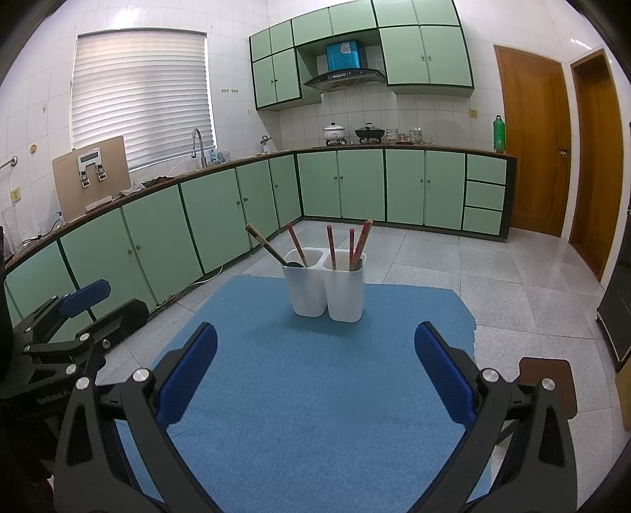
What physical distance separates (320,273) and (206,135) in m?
2.21

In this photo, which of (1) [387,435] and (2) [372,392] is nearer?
(1) [387,435]

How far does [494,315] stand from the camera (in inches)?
39.60

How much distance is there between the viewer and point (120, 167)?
1.07m

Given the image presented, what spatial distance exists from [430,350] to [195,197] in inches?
65.15

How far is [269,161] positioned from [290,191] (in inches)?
16.63

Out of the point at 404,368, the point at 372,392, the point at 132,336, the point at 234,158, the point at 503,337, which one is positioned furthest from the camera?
the point at 234,158

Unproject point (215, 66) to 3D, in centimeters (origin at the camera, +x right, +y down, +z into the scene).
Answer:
(-103.3, -196.0, 173.7)

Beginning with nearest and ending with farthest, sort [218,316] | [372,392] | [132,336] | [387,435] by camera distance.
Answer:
[387,435] → [372,392] → [218,316] → [132,336]

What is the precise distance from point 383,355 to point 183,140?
224.5 centimetres

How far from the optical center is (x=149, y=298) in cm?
123.9

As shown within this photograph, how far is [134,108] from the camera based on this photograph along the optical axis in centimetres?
123.5

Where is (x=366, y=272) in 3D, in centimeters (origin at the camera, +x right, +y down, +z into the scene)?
(32.8, 9.6, 155.1)

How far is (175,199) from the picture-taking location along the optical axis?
1314 millimetres

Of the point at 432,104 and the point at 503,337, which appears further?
the point at 432,104

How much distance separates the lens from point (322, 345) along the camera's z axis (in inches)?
15.93

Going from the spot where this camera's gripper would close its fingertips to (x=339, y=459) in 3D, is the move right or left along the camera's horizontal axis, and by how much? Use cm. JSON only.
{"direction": "right", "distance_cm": 2.7}

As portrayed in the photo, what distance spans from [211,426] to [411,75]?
239.5cm

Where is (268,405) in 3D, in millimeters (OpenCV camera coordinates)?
(-70, 216, 301)

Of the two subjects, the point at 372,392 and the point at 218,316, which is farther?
the point at 218,316

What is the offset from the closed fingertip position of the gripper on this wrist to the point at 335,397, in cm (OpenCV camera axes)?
(2.6, 16.4, 17.8)

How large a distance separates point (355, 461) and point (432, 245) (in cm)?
184.7

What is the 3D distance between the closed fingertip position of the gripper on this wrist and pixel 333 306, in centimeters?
31.9

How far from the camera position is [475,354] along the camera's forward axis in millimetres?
835

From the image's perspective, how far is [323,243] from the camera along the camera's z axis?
2019 mm

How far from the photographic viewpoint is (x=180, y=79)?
1491 millimetres

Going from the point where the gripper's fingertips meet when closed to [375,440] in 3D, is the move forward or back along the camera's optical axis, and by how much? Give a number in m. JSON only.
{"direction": "forward", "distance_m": 0.107}
